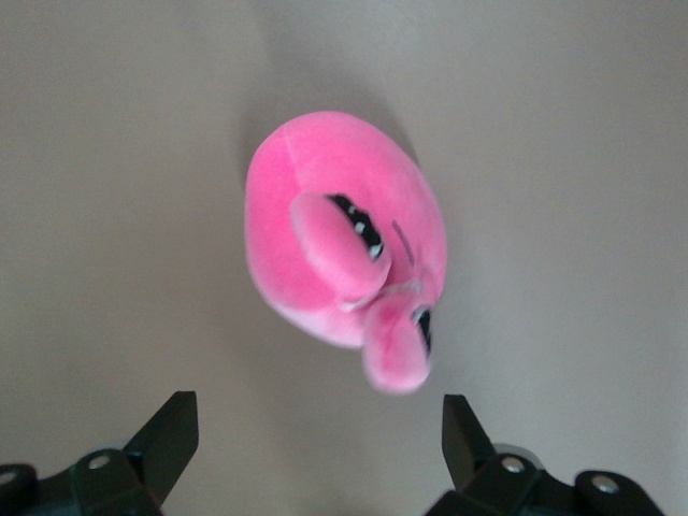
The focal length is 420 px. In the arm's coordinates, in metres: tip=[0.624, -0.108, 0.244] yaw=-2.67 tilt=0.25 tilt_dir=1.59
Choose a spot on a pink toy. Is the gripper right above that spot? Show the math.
Pink toy: pixel (347, 241)
Spot straight below the gripper: (341, 340)
Offset right in the image ≈ 0.006 m
Offset up in the image ≈ 0.061 m
Image right, in the arm's axes = (cos(yaw), sin(yaw)) = (cos(-2.67), sin(-2.67)) = (-0.891, -0.454)
Image up, in the arm's axes = (-sin(yaw), cos(yaw)) = (0.454, -0.891)
Move = offset right × image right + offset up × image up = 0.006 × (-0.891, -0.454) + 0.061 × (0.454, -0.891) = (0.022, -0.057) m
Target = tip + move = (0.624, -0.108) + (0.022, -0.057) = (0.646, -0.165) m
Length of the move = √(0.022² + (-0.057)²) = 0.061 m
Lined up (within 0.02 m)? 0.061 ≥ 0.02, so no
